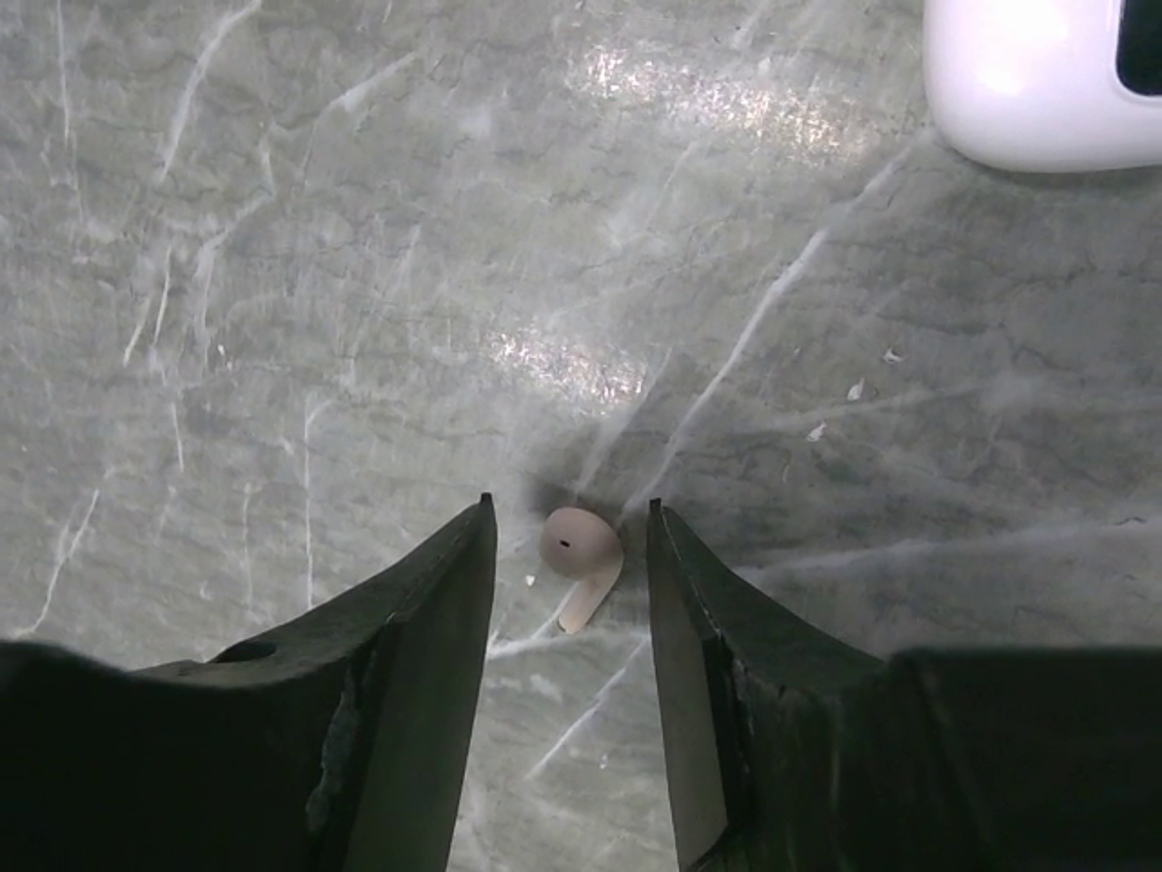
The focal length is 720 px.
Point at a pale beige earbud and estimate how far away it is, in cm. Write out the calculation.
Position in the image: (583, 553)
Edges: (558, 572), (623, 556)
Apparent size = √((623 − 558)² + (572 − 556)²) = 67 px
True size ≈ 1.5 cm
Depth = focal length × true size ÷ apparent size = 720 × 1.5 ÷ 67 = 16.1 cm
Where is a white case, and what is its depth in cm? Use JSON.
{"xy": [1026, 91], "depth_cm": 9.1}
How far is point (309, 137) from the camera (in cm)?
15.8
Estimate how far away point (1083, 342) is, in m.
0.115
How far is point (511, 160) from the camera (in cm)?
14.2
